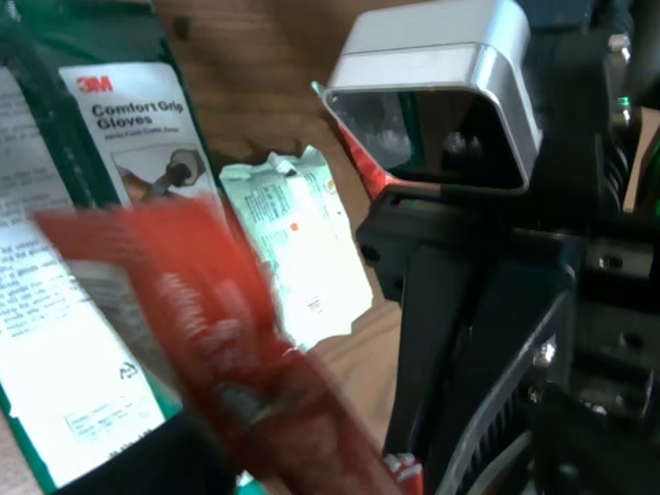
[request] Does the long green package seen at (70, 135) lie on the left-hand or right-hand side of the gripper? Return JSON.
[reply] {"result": "left"}
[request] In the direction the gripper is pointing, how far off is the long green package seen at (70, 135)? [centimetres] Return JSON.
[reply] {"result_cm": 14.2}
